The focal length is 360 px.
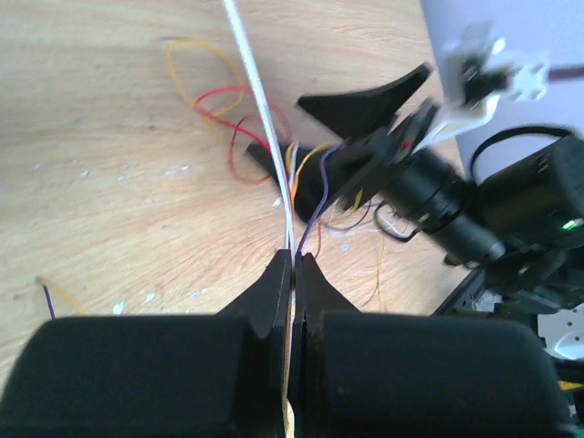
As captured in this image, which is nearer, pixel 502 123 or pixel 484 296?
pixel 484 296

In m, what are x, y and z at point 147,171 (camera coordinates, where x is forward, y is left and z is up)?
(0.285, 0.116, 0.039)

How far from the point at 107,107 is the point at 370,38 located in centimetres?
43.7

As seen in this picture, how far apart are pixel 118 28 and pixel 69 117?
89 mm

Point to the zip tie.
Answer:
(259, 100)

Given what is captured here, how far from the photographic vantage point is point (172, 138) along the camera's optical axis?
30.4 centimetres

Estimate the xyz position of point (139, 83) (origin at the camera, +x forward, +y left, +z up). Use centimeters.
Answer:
(29.0, 12.5, 11.2)

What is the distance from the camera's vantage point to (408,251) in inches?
21.63

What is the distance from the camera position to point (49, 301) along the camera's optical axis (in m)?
0.23

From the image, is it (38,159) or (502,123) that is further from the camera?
(502,123)

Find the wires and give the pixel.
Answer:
[236, 126]

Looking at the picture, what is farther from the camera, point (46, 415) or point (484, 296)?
point (484, 296)

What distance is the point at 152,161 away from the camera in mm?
290

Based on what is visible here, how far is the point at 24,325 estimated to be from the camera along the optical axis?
219 mm

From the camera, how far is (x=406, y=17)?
658 mm

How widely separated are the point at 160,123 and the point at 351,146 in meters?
0.17

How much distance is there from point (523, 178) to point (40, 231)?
31.3cm

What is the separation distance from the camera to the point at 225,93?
1.146 ft

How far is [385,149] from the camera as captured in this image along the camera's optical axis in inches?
8.72
